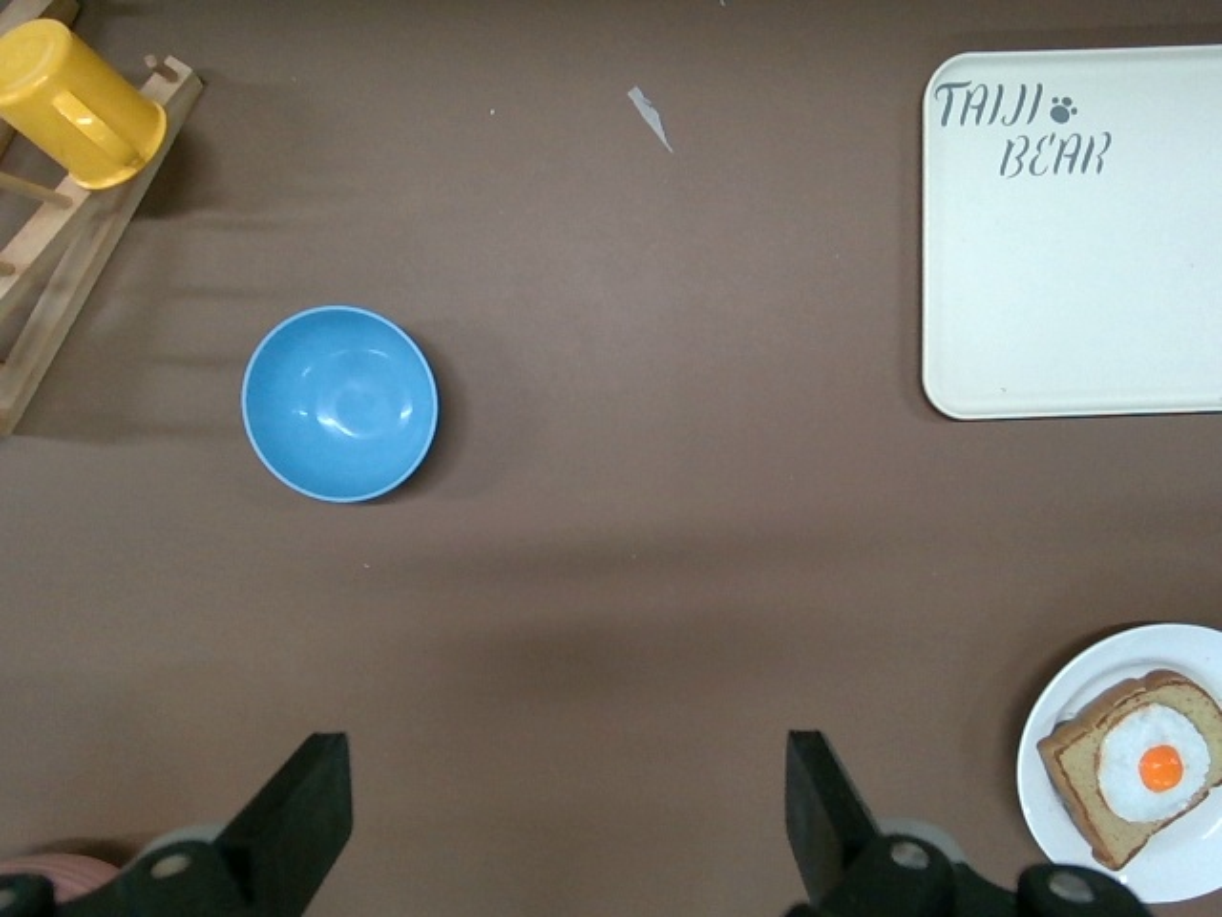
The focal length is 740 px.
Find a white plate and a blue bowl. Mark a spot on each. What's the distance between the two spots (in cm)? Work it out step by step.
White plate: pixel (1075, 190), depth ≈ 54.6 cm
Blue bowl: pixel (337, 386), depth ≈ 54.0 cm
Difference across the image ≈ 56.6 cm
Depth difference = 54.6 - 54.0 = 0.6 cm
Total distance = √(difference across the image² + depth difference²) = √(56.6² + 0.6²) = 56.6 cm
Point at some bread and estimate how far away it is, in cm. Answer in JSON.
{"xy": [1072, 753], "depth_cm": 54.7}
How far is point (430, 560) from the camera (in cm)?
56.6
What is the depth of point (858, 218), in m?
0.548
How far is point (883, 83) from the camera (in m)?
0.540
